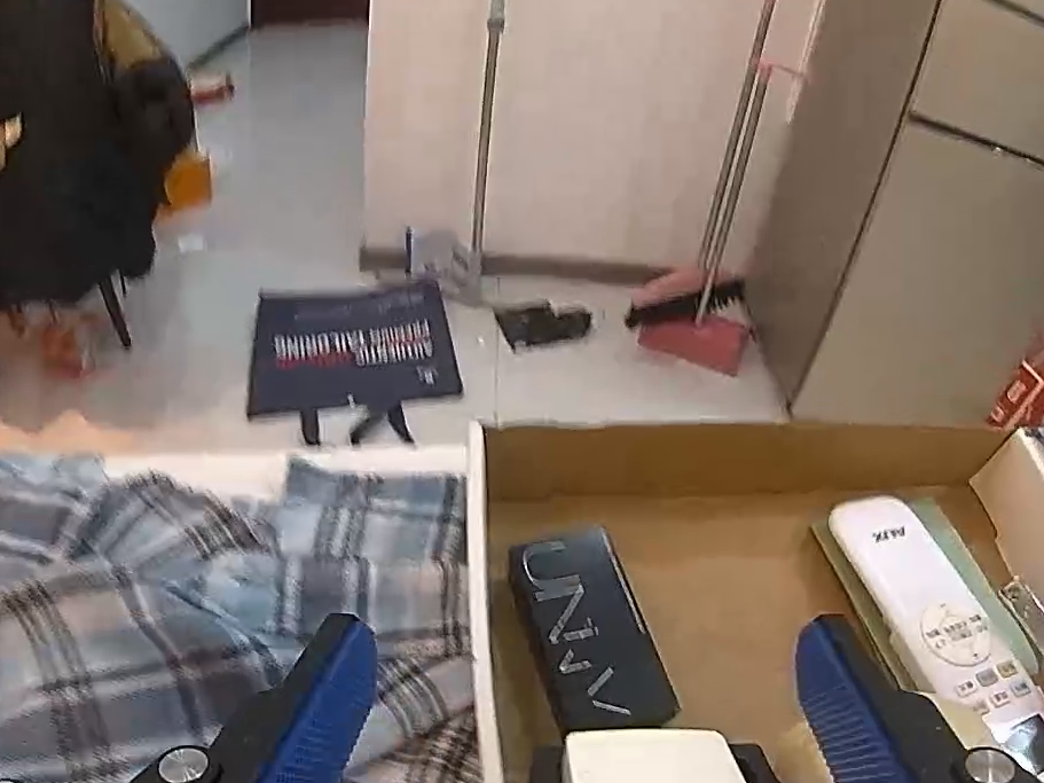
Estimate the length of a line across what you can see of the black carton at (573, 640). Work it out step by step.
Physical size ~ 3.6 cm
Edge pixels: (533, 655), (642, 617)
Apparent size = sqrt((642 - 533)**2 + (655 - 617)**2) = 115 px
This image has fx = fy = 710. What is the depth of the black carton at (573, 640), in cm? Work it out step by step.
Distance from the camera = focal length * physical size / apparent size = 710 * 3.6 / 115 = 22.2 cm
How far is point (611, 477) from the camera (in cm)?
25.4
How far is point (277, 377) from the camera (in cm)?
130.8
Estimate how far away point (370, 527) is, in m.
0.24
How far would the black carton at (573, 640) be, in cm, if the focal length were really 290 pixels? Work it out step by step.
Distance from the camera = focal length * physical size / apparent size = 290 * 3.6 / 115 = 9.1 cm
